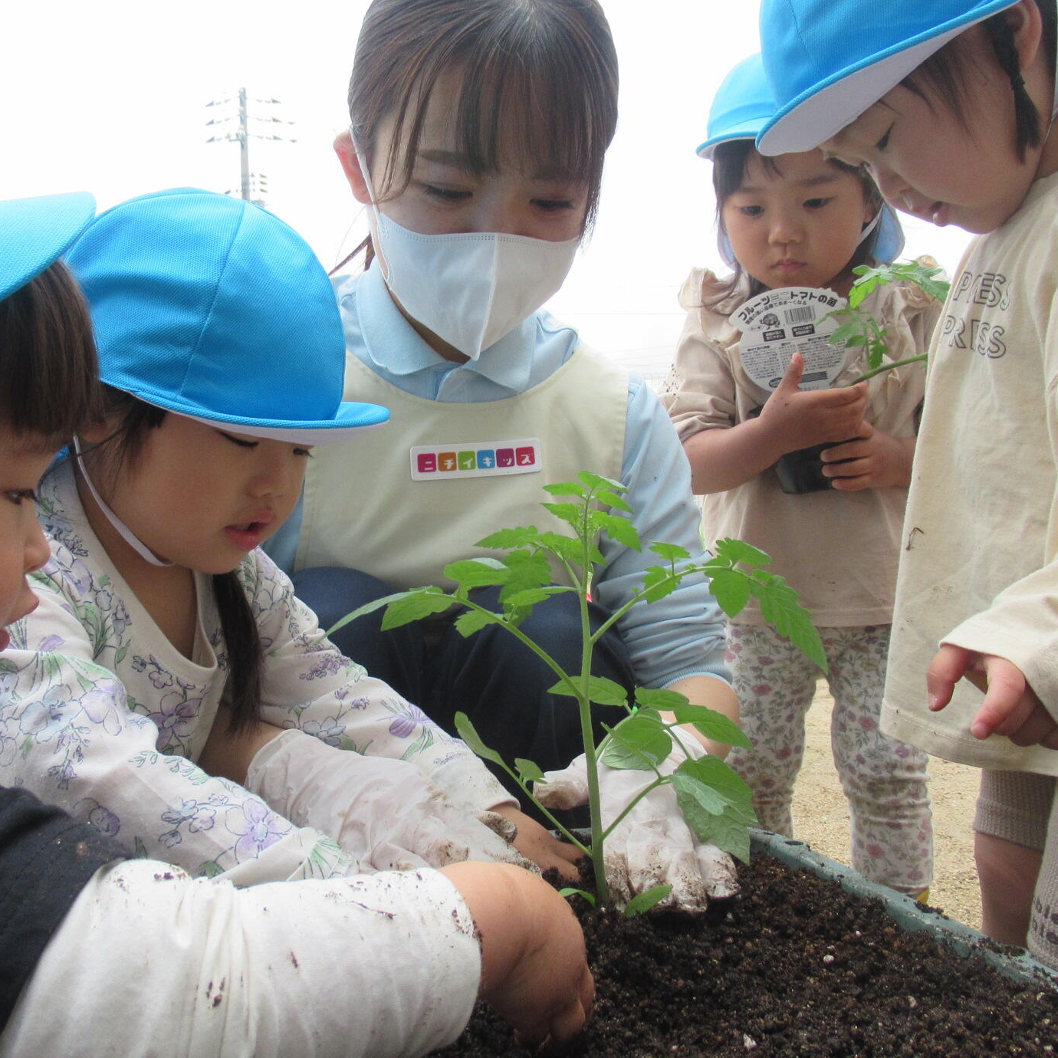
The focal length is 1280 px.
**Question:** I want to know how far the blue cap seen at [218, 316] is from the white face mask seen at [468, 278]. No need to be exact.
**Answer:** ~241mm.

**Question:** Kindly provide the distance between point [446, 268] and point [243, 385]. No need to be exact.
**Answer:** ~242mm.

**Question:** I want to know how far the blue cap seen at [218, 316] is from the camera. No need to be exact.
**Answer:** ~767mm.

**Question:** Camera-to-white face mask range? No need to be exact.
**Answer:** ~950mm.

